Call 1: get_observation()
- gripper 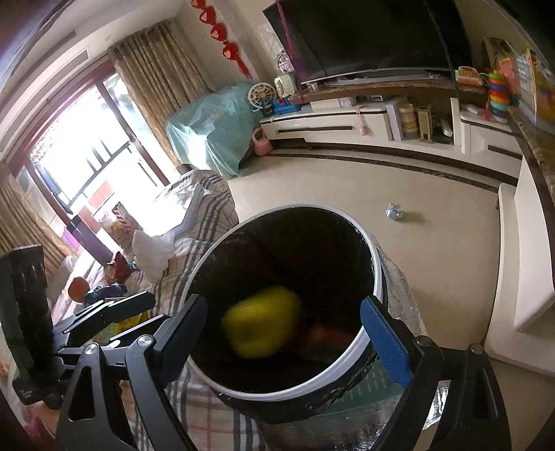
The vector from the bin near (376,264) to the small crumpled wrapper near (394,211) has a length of 74.9 cm.
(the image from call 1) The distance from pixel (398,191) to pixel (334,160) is 56.3 cm.
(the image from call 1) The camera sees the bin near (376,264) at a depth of 14.6 cm.
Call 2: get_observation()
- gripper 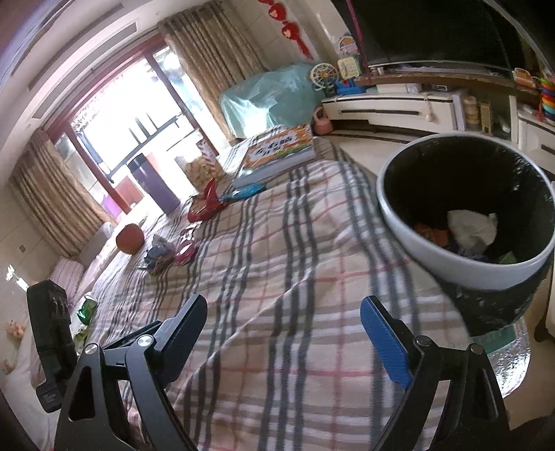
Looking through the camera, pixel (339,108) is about 147.2 cm away.
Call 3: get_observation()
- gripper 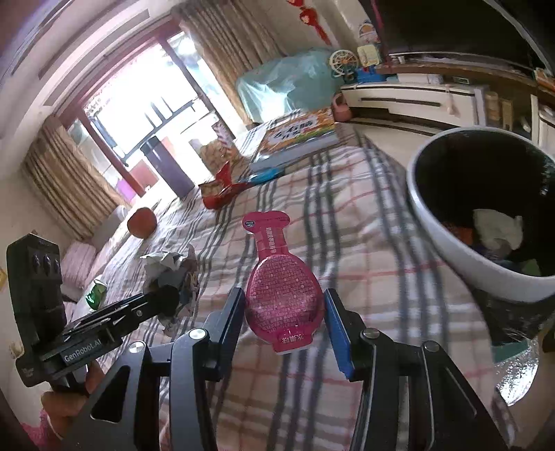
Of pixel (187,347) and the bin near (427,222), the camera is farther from the bin near (427,222).
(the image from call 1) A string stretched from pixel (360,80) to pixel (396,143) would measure 42.9 cm.
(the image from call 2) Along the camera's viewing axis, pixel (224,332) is 18.4 cm out.
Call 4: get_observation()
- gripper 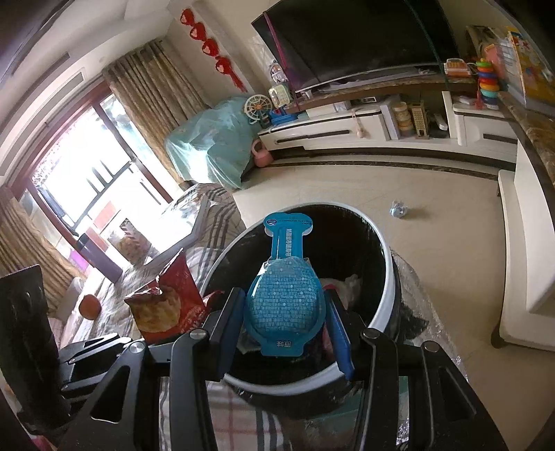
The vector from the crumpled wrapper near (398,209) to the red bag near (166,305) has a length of 86.5 cm.
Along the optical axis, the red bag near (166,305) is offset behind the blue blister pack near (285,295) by 3.0 cm.
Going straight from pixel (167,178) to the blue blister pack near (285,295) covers 276.1 cm.
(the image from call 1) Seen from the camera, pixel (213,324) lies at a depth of 22.0 cm.
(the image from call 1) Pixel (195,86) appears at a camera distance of 202.1 cm.
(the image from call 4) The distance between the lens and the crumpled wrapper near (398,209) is 77.4 cm.
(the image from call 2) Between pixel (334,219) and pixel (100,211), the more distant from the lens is pixel (100,211).
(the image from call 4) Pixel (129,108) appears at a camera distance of 163.8 cm.
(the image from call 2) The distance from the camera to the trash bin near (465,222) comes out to 19.1 cm.
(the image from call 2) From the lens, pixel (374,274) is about 15.1 cm away.
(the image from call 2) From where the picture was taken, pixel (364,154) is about 125.5 cm away.
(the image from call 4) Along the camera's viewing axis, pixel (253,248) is 27.2 cm out.
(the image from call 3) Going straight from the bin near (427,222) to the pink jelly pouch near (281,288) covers 10.8 cm.
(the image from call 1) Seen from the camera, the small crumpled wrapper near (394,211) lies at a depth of 77.5 cm.
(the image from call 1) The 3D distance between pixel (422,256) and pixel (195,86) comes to 289.7 cm.
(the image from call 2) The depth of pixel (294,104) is 154.6 cm.
